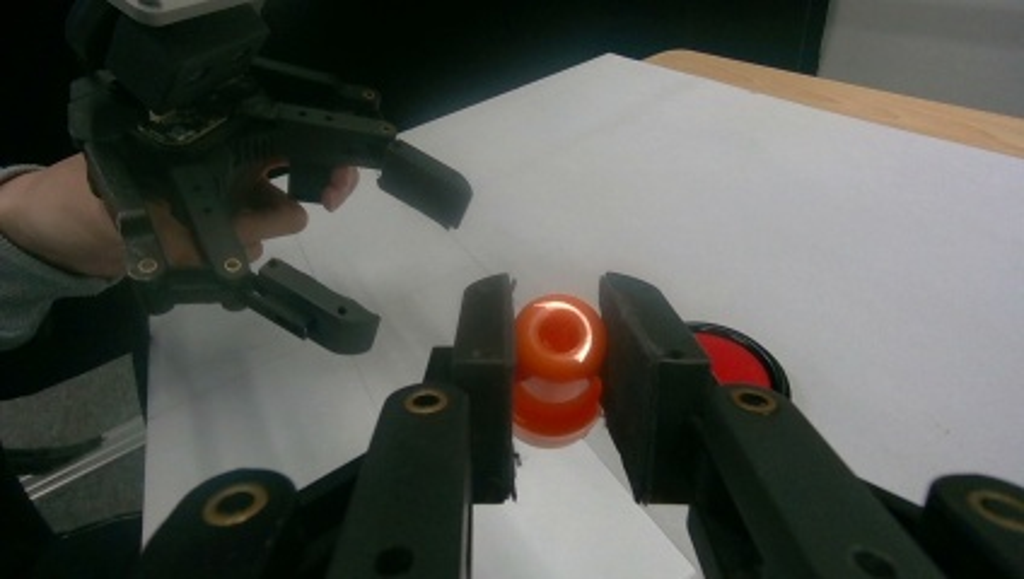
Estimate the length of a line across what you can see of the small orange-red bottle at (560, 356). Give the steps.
Actual size ≈ 2.8 cm
Edges: (560, 295), (560, 445)
Size in the image = 445 - 295 = 150 px
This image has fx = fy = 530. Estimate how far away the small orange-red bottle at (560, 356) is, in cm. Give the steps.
Depth = focal length × actual size / size in the image = 530 × 2.8 / 150 = 9.9 cm
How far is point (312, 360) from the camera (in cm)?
28.7
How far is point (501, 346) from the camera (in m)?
0.079
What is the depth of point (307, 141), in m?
0.208
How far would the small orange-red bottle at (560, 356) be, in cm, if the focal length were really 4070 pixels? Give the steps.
Depth = focal length × actual size / size in the image = 4070 × 2.8 / 150 = 76.0 cm
